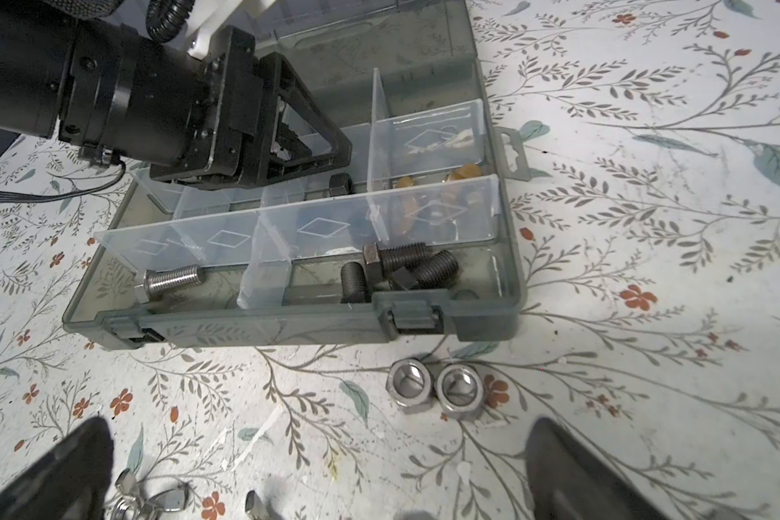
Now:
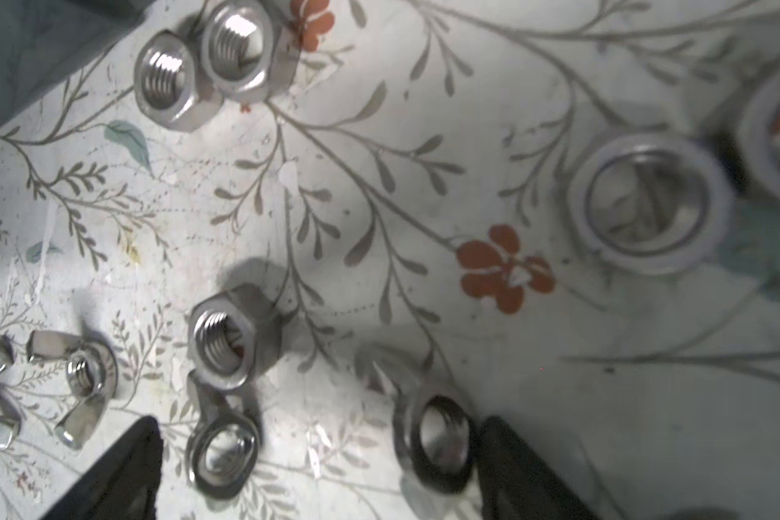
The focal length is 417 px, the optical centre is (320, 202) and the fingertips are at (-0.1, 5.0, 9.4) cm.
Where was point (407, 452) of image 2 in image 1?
out of view
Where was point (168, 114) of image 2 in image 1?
[406, 401]
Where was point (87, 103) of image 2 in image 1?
[334, 362]
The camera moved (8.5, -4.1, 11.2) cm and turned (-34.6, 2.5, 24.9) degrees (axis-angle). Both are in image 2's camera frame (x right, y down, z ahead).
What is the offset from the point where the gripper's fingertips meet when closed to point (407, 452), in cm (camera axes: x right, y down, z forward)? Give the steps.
Match in image 1: out of view, so can't triangulate
Depth by eye ≈ 9.4 cm
Right of the camera ≈ 2.0 cm
Down from the camera ≈ 5.3 cm
From the fingertips = (right, down, depth) − fingertips = (2.0, 5.3, 9.4) − (-0.1, 5.0, 9.4) = (2.1, 0.3, 0.0) cm
Between the fingers? maybe
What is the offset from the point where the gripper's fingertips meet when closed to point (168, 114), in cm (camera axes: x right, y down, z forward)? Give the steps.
Match in image 1: (406, 401)
Lens distortion: small
With the camera's turn undone = (406, 401) rotated by (34.6, -2.5, -24.9) degrees = (400, 96)
Parallax in x = 400 − 168 = 232 px
Pixels from centre = 400 − 320 = 80 px
Depth = (focal length × move right − pixels from centre × move ahead) / parallax = (417 × 8.5 − 80 × 11.2) / 232 = (3544.5 − 896) / 232 = 2648.5 / 232 = 11.4 cm
Right of the camera ≈ -4.1 cm
Down from the camera ≈ -2.2 cm
From the fingertips = (right, down, depth) − fingertips = (-4.1, -2.2, 11.4) − (-0.1, 5.0, 9.4) = (-4.0, -7.2, 2.0) cm
Between the fingers? no
